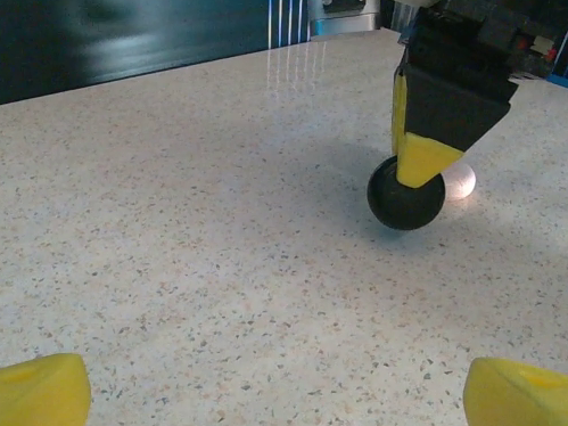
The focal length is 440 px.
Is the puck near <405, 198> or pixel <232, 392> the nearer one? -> pixel <232, 392>
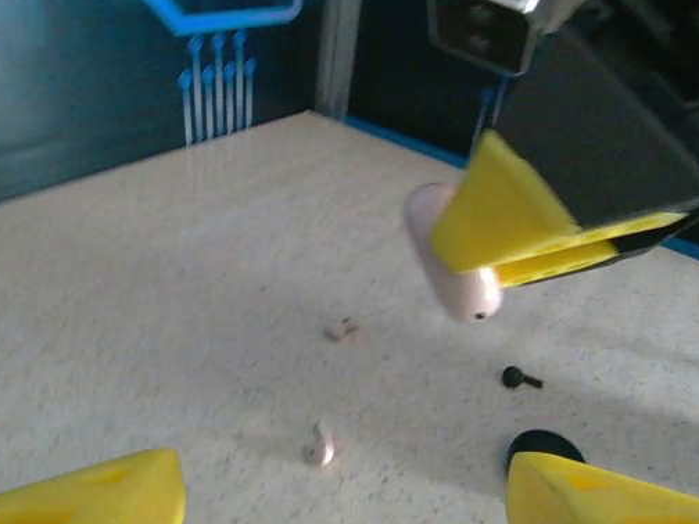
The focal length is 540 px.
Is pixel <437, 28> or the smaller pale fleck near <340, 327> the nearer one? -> pixel <437, 28>
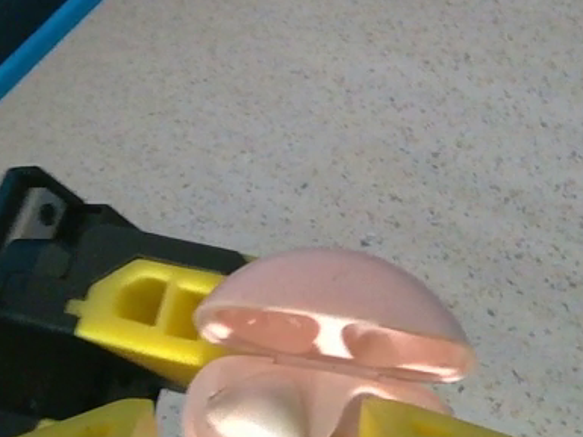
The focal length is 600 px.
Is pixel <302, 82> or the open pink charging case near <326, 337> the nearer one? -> the open pink charging case near <326, 337>
